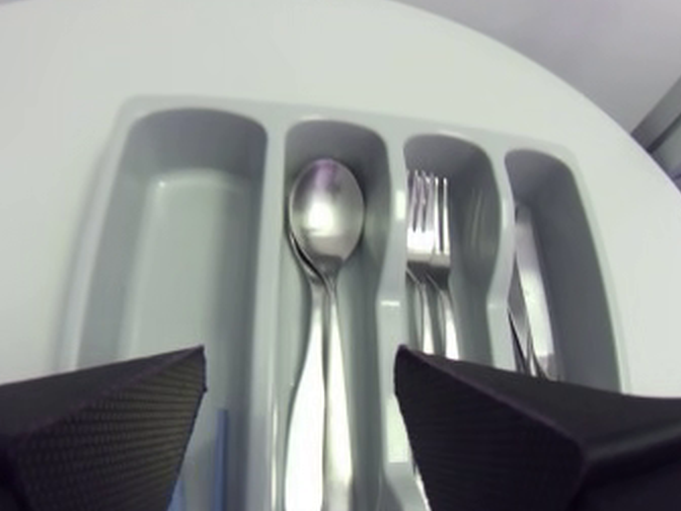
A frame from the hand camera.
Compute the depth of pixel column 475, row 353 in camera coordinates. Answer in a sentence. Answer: It's about 9.8 in away.
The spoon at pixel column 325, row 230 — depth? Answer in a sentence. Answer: That's 10.1 in.
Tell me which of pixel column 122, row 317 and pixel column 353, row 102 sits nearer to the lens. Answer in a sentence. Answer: Pixel column 122, row 317 is closer to the camera.
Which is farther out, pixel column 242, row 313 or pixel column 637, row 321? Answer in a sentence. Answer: That's pixel column 637, row 321.
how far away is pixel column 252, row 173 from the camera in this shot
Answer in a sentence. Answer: Its depth is about 10.4 in.
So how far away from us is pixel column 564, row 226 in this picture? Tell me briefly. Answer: Approximately 10.8 in.
